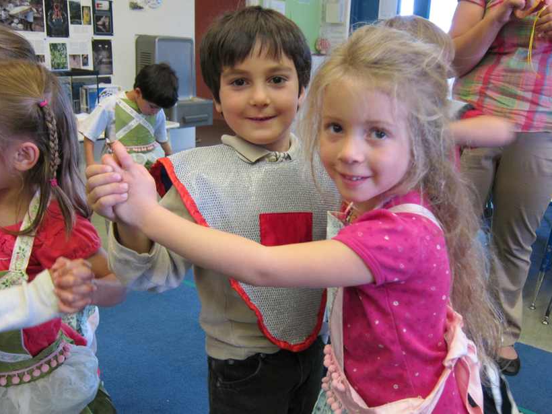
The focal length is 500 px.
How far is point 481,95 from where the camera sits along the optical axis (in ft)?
5.51

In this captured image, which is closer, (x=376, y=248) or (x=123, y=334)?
(x=376, y=248)

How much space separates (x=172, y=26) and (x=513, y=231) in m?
3.27

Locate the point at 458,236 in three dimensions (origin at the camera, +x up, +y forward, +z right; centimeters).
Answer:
(-5, 89, 33)

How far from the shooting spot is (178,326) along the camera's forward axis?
94.9 inches

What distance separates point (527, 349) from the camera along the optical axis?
7.55 ft

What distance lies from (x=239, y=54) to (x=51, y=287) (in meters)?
0.53

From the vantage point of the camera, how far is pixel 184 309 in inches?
100

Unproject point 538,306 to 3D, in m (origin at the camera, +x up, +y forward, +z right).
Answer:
(-0.55, 2.72, 1.46)

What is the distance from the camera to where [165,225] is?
2.39 feet

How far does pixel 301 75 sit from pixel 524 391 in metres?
1.71

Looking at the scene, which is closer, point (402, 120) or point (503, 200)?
point (402, 120)

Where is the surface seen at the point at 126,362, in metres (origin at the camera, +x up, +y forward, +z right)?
(-0.66, 2.14, -0.63)

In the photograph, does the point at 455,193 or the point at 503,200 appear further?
the point at 503,200

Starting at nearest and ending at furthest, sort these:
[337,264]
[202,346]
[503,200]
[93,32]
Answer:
[337,264]
[503,200]
[202,346]
[93,32]

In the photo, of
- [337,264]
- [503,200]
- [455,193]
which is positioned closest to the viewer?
[337,264]

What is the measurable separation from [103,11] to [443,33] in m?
3.07

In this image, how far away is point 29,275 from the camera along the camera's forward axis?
1.02m

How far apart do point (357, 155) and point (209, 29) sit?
0.45 meters

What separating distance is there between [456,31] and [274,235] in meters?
1.13

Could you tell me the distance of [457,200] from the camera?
0.87m

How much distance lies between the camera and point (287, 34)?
3.16 ft

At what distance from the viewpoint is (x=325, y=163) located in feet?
2.65
